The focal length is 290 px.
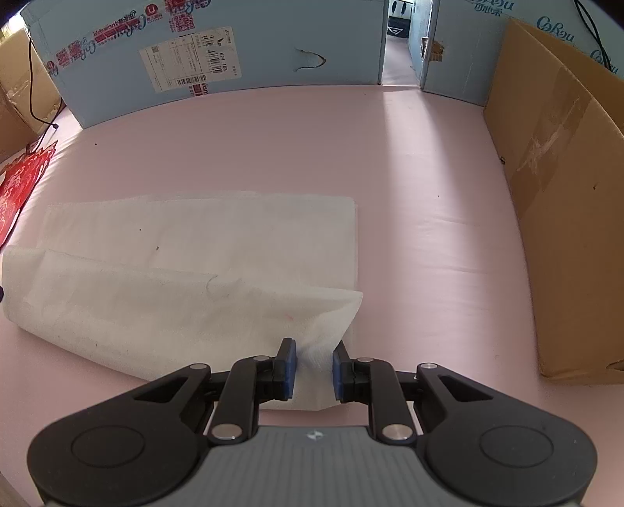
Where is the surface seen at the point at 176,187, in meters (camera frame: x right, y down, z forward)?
(-0.126, -0.082, 0.239)

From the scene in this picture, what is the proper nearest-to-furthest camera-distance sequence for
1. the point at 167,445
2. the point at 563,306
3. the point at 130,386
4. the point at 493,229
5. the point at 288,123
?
1. the point at 167,445
2. the point at 563,306
3. the point at 130,386
4. the point at 493,229
5. the point at 288,123

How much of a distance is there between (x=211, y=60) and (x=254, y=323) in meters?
0.317

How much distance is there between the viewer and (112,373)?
165 mm

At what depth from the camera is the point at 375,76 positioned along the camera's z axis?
0.914ft

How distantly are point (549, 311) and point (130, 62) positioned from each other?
508 millimetres

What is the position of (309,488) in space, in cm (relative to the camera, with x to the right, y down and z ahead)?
(-0.1, 3.7, 4.1)

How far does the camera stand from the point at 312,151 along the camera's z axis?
0.245 m

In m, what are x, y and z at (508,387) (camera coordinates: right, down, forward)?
(0.130, 0.074, 0.152)

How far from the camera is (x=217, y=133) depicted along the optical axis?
268 millimetres

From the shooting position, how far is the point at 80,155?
0.293 metres

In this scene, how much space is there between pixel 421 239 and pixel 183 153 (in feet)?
0.786

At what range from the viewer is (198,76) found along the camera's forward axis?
282mm

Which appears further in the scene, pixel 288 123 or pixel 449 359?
pixel 288 123

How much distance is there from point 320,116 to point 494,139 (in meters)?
0.191

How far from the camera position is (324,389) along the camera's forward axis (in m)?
0.135

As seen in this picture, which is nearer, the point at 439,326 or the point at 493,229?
the point at 439,326

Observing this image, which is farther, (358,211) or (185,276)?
(358,211)

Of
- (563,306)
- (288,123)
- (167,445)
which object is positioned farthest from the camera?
(288,123)

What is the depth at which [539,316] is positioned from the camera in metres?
0.163

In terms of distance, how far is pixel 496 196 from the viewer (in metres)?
0.217

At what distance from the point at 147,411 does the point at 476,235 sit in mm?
230

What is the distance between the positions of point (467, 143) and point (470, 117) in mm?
60
